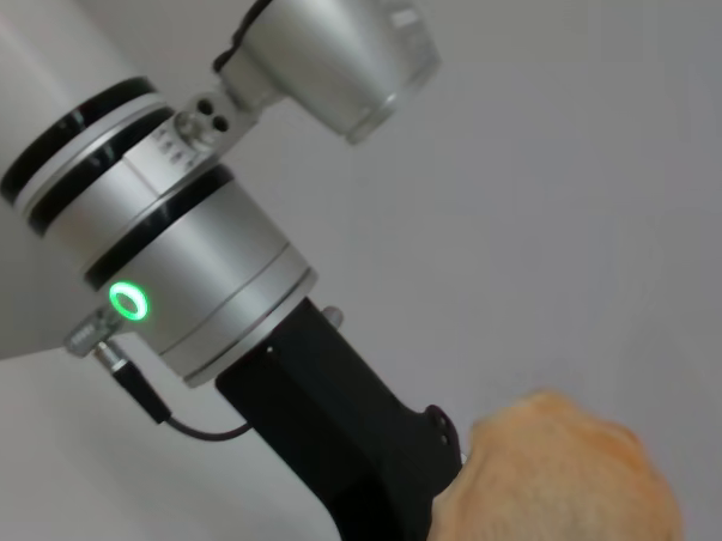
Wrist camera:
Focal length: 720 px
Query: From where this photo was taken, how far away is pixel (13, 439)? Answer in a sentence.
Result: In this image, the depth of pixel (13, 439) is roughly 51.2 cm.
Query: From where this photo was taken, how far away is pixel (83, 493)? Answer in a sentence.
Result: In this image, the depth of pixel (83, 493) is roughly 46.9 cm.
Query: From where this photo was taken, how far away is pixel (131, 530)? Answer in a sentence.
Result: In this image, the depth of pixel (131, 530) is roughly 44.3 cm.
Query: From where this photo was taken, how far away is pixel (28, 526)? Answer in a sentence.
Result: In this image, the depth of pixel (28, 526) is roughly 43.8 cm.
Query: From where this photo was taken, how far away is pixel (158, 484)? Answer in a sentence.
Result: In this image, the depth of pixel (158, 484) is roughly 48.6 cm.
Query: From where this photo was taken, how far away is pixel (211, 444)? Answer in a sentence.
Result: In this image, the depth of pixel (211, 444) is roughly 53.8 cm.
